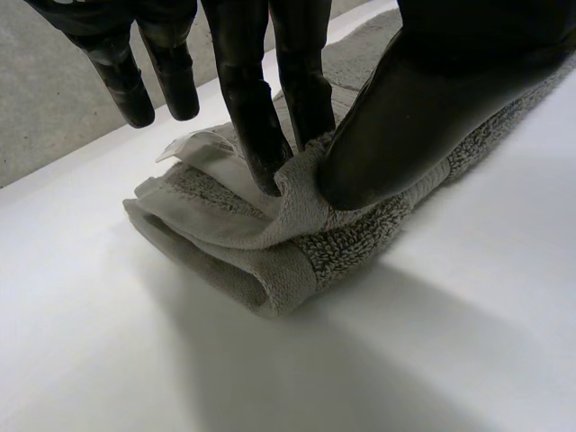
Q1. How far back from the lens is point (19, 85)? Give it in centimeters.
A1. 53.1 centimeters.

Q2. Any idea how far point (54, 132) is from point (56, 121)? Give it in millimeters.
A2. 19 millimeters.

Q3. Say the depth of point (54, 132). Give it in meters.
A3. 0.573 meters.

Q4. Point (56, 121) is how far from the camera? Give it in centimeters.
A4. 57.0 centimeters.

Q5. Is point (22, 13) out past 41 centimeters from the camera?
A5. Yes.

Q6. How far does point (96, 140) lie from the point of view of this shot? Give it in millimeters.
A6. 592 millimeters.

